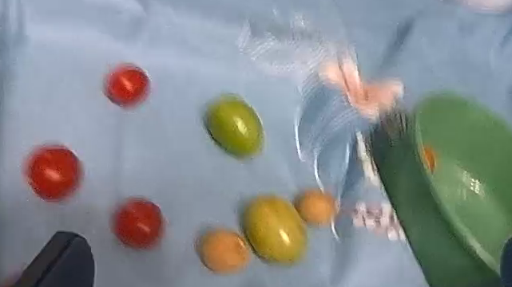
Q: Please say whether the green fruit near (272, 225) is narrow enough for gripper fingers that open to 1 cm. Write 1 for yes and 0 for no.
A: 0
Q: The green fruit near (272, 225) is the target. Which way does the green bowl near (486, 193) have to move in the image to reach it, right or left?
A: Left
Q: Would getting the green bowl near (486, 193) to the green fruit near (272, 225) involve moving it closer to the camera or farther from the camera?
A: Closer
